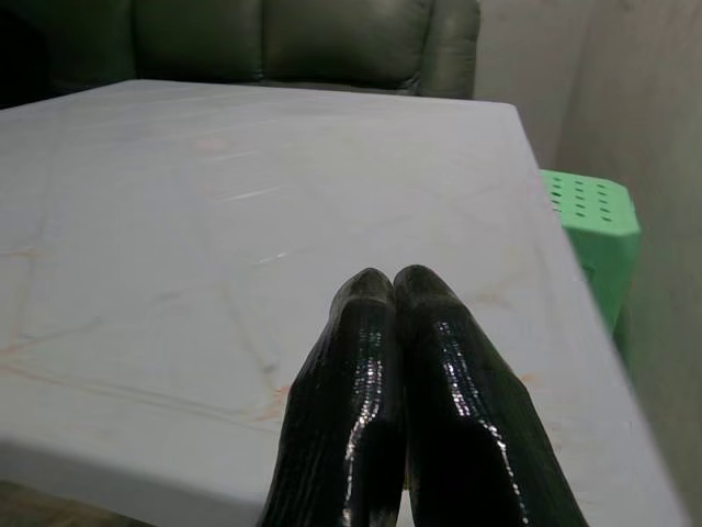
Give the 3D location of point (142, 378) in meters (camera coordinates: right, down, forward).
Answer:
(-0.100, 0.057, 0.212)

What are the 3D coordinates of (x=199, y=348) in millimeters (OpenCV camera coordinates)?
(-79, 47, 230)

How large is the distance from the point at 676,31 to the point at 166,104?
99.1 cm

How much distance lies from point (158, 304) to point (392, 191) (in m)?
0.238

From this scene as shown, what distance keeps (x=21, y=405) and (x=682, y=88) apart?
1.052 metres

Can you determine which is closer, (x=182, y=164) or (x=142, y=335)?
(x=142, y=335)

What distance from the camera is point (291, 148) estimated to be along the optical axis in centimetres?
52.6

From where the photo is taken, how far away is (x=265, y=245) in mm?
325

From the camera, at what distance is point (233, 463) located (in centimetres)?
17.5

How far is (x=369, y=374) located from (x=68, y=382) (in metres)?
0.204

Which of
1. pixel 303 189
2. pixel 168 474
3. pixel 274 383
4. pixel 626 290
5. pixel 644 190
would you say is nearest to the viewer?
pixel 168 474

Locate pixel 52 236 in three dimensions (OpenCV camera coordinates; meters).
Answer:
(-0.222, -0.016, 0.329)

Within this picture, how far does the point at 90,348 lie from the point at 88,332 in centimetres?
1.5

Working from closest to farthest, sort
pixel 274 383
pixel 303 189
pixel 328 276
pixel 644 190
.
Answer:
pixel 274 383 < pixel 328 276 < pixel 303 189 < pixel 644 190

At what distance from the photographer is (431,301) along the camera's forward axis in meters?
0.076

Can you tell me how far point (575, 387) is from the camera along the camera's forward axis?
0.214 metres

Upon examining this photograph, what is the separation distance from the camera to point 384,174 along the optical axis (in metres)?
0.461

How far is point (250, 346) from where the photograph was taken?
23.2cm

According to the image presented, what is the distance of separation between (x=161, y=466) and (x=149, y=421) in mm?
25

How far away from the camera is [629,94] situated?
1045 mm

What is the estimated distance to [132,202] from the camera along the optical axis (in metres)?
0.386

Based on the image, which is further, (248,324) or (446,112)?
(446,112)
